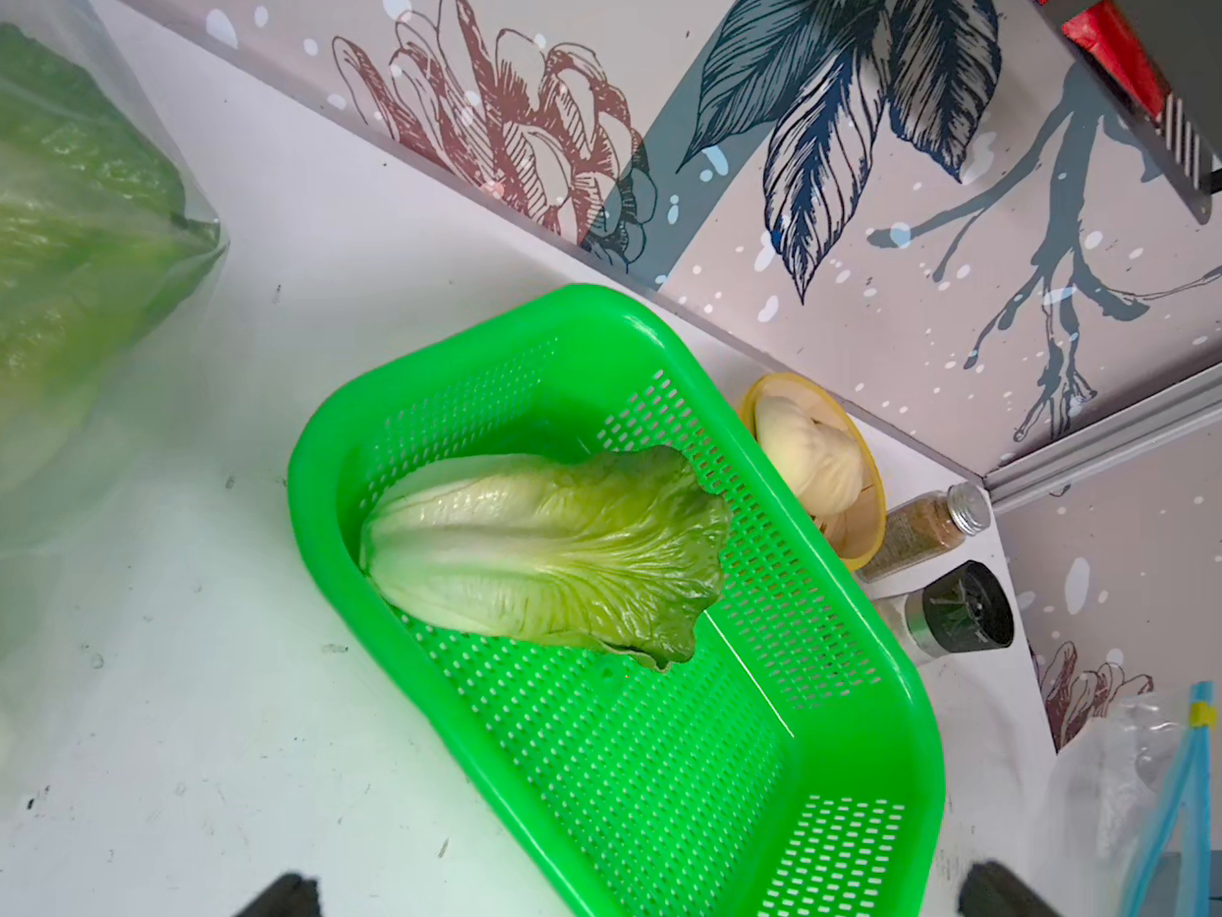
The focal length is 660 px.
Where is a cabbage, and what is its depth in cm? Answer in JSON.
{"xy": [516, 544], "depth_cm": 30.5}
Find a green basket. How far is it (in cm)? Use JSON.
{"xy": [719, 798], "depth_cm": 43.2}
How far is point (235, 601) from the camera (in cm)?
31.2
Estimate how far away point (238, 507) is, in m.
0.328
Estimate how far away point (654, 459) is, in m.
0.349
